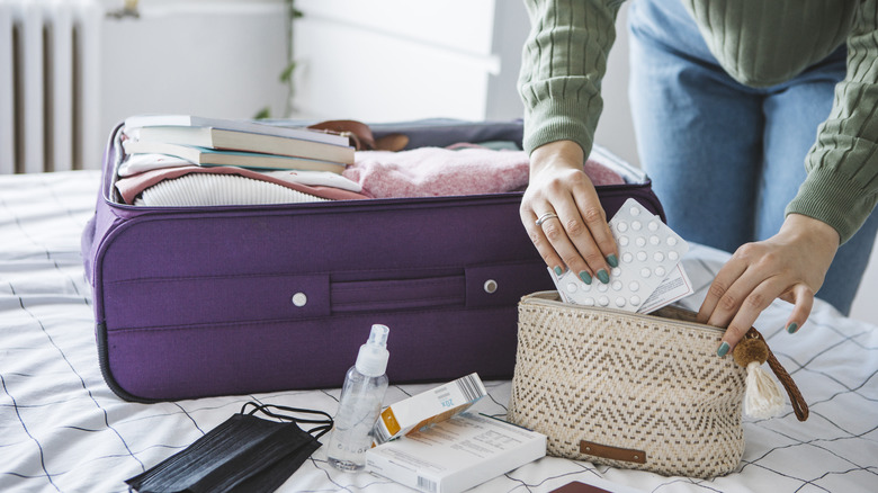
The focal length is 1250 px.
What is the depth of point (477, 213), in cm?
128.1
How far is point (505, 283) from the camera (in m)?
1.309
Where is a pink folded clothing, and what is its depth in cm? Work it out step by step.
Location: (450, 172)
Edges: (342, 172), (615, 172)
Size in pixels = 615 - 342 = 273 px
Actual size ~ 29.5 cm
Distance = focal length * actual size / size in pixels = 1250 * 29.5 / 273 = 135.1 cm
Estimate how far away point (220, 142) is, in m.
1.305
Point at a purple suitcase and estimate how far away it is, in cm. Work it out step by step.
Location: (325, 261)
Edges: (96, 311), (663, 216)
Size in pixels = sqrt((663 - 96)**2 + (311 - 216)**2) = 575 px
Actual size ~ 57.4 cm
Distance = focal length * actual size / size in pixels = 1250 * 57.4 / 575 = 124.8 cm
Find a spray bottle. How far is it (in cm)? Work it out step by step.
Location: (360, 403)
Edges: (342, 469), (381, 325)
Size in pixels = sqrt((381 - 342)**2 + (469 - 325)**2) = 149 px
Actual size ~ 13.5 cm
Distance = focal length * actual size / size in pixels = 1250 * 13.5 / 149 = 113.3 cm
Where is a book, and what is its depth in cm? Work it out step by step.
Location: (233, 126)
Edges: (125, 119), (346, 137)
Size in pixels = sqrt((346 - 125)**2 + (137 - 119)**2) = 222 px
Actual size ~ 23.9 cm
Distance = focal length * actual size / size in pixels = 1250 * 23.9 / 222 = 134.6 cm
